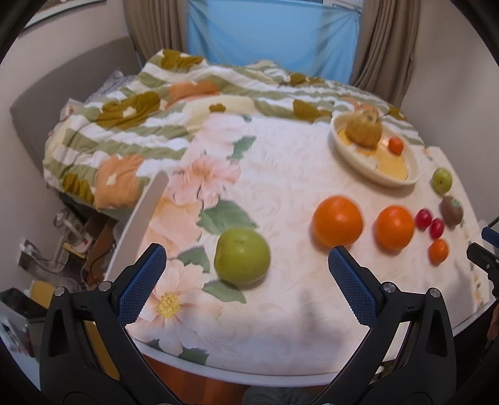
Q1. I'd like the distance from the camera to the green fruit at (243, 253).
A1. approximately 152 mm

Q2. Let's figure out how wide the green fruit at (243, 253) is.
A2. approximately 48 mm

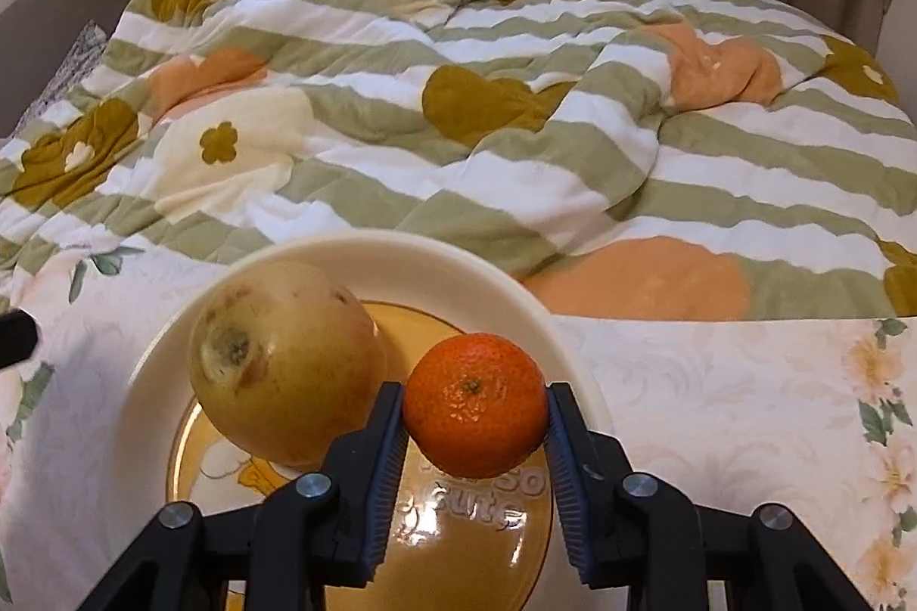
Q3. I'd like the distance from the camera to the orange at (477, 393).
A3. approximately 101 mm

Q4. Let's figure out how wide the orange at (477, 393) is.
A4. approximately 33 mm

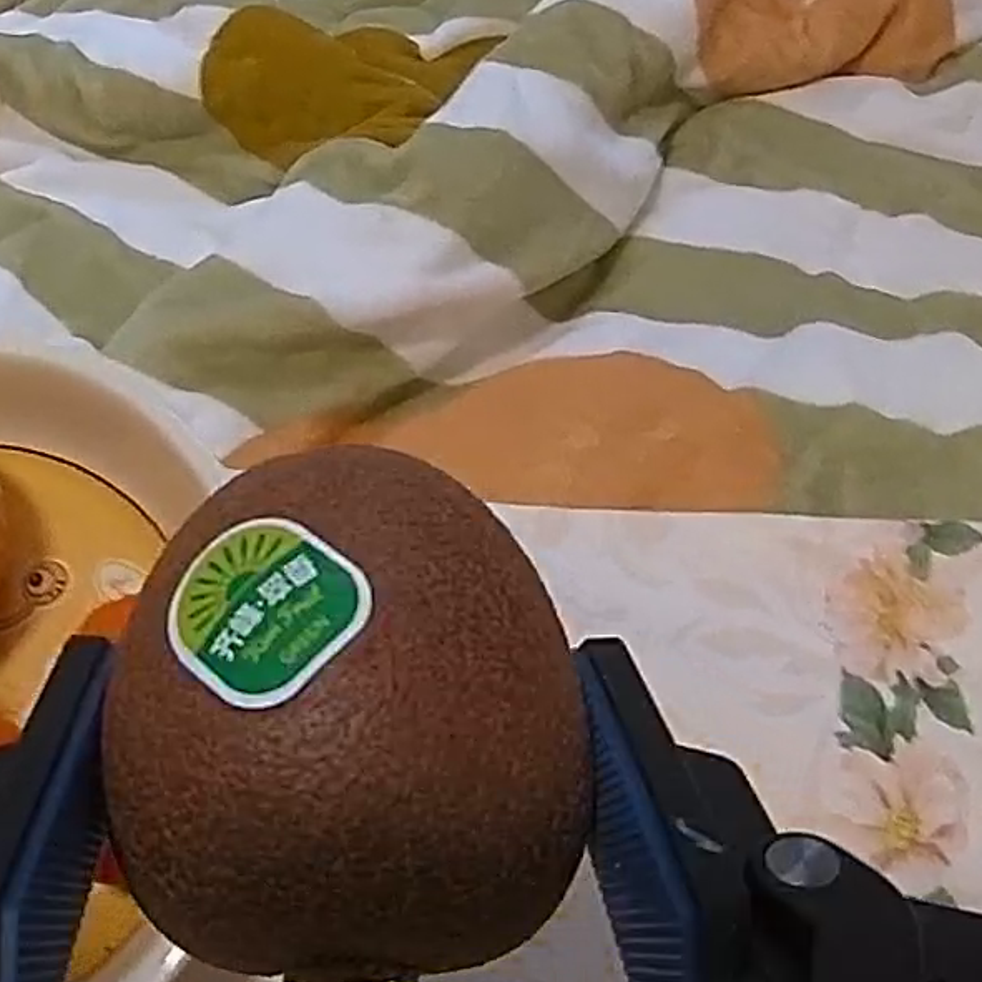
Q5. I'd like the distance from the camera to the kiwi at (341, 693).
A5. approximately 90 mm

Q6. Let's figure out how wide the kiwi at (341, 693) is.
A6. approximately 48 mm

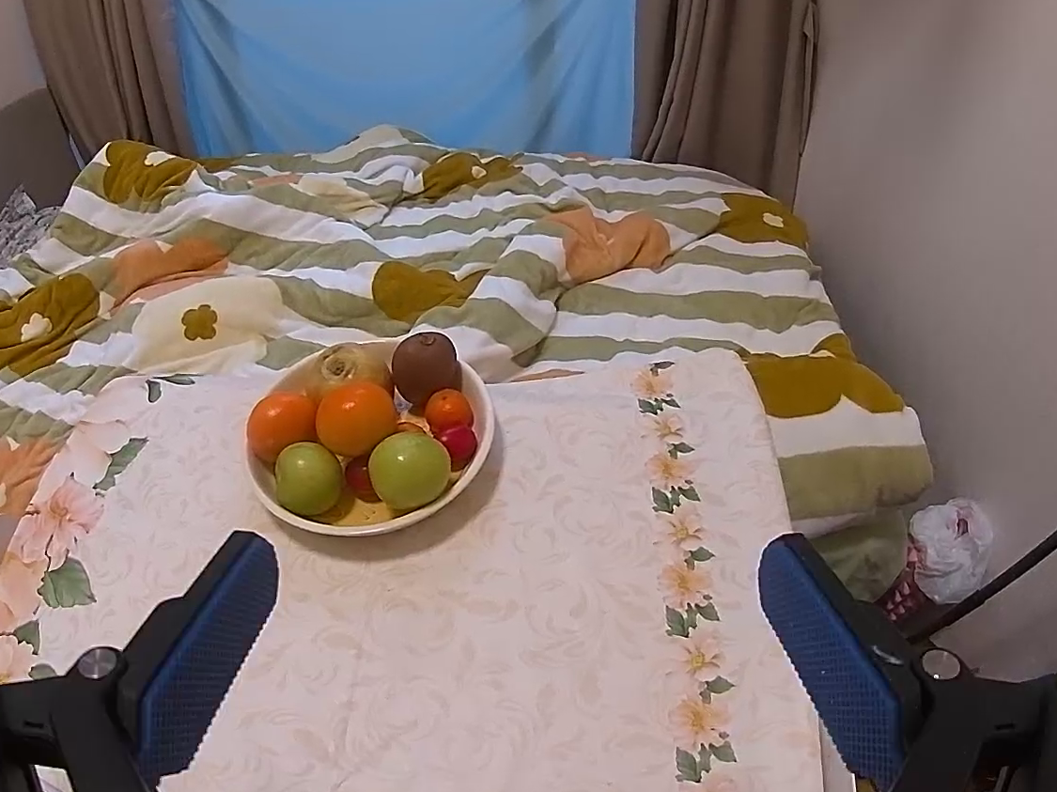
Q7. I'd like the distance from the camera to the striped blanket at (171, 271).
A7. approximately 935 mm

Q8. Let's figure out how wide the green apple at (411, 466) is.
A8. approximately 53 mm

